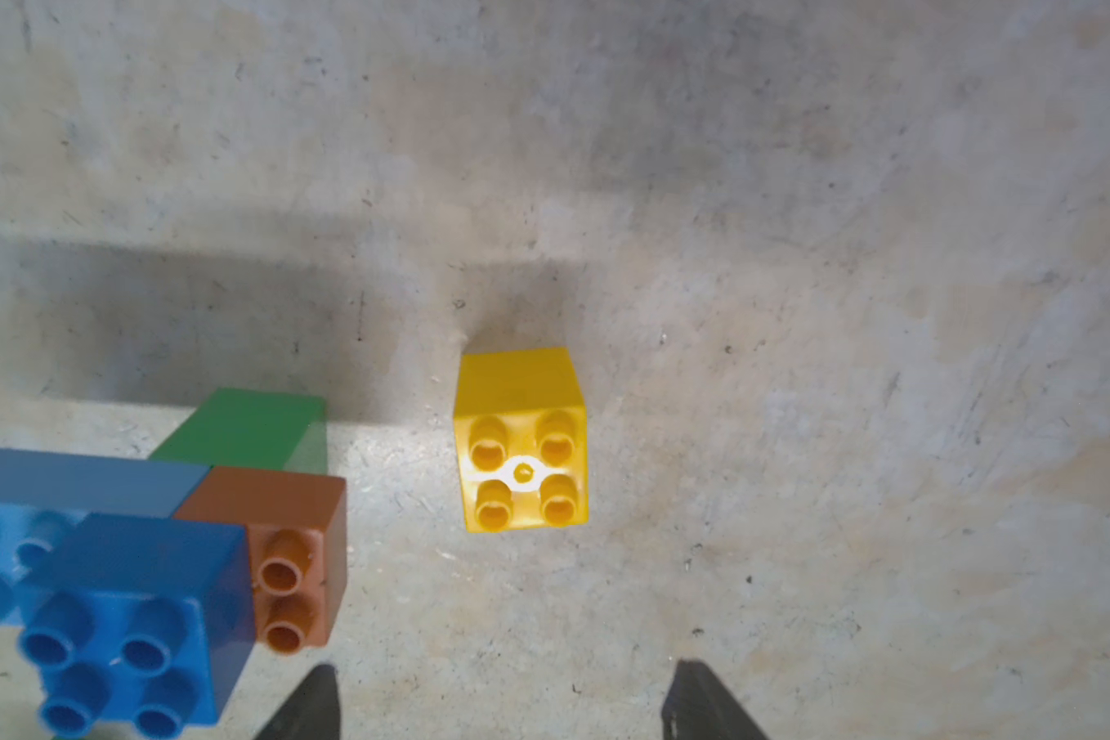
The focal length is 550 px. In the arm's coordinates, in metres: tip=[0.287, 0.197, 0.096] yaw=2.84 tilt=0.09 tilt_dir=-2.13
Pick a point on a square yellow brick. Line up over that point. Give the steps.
Square yellow brick: pixel (520, 420)
Where the gripper would land: (514, 509)
Offset right in the picture ≈ 0.002 m
Offset up in the picture ≈ 0.021 m
Picture right, in the arm's axes = (cos(yaw), sin(yaw)) = (cos(2.84), sin(2.84)) = (-0.955, 0.297)
Picture up, in the arm's axes = (-sin(yaw), cos(yaw)) = (-0.297, -0.955)
Move = offset right · picture right + offset up · picture up = 0.002 · (-0.955, 0.297) + 0.021 · (-0.297, -0.955) = (-0.008, -0.019) m
Goal = tip + move = (0.287, 0.197) + (-0.008, -0.019) = (0.279, 0.178) m
Distance to move = √((-0.008)² + (-0.019)²) = 0.021 m
Already lined up (within 0.02 m)? 0.021 ≥ 0.02, so no
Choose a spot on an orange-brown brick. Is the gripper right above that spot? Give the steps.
Orange-brown brick: pixel (291, 509)
Where the gripper would land: (514, 509)
Offset right in the picture ≈ -0.050 m
Offset up in the picture ≈ 0.008 m
Picture right, in the arm's axes = (cos(yaw), sin(yaw)) = (cos(2.84), sin(2.84)) = (-0.955, 0.297)
Picture up, in the arm's axes = (-sin(yaw), cos(yaw)) = (-0.297, -0.955)
Move = offset right · picture right + offset up · picture up = -0.050 · (-0.955, 0.297) + 0.008 · (-0.297, -0.955) = (0.045, -0.022) m
Goal = tip + move = (0.287, 0.197) + (0.045, -0.022) = (0.332, 0.175) m
Distance to move = √(0.045² + (-0.022)²) = 0.050 m
Lined up (within 0.02 m)? 0.050 ≥ 0.02, so no
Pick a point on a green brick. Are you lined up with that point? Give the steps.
Green brick: pixel (264, 430)
Where the gripper would land: (514, 509)
Offset right in the picture ≈ -0.068 m
Offset up in the picture ≈ 0.010 m
Picture right, in the arm's axes = (cos(yaw), sin(yaw)) = (cos(2.84), sin(2.84)) = (-0.955, 0.297)
Picture up, in the arm's axes = (-sin(yaw), cos(yaw)) = (-0.297, -0.955)
Move = offset right · picture right + offset up · picture up = -0.068 · (-0.955, 0.297) + 0.010 · (-0.297, -0.955) = (0.062, -0.030) m
Goal = tip + move = (0.287, 0.197) + (0.062, -0.030) = (0.349, 0.167) m
Distance to move = √(0.062² + (-0.030)²) = 0.069 m
Lined up (within 0.02 m)? 0.069 ≥ 0.02, so no
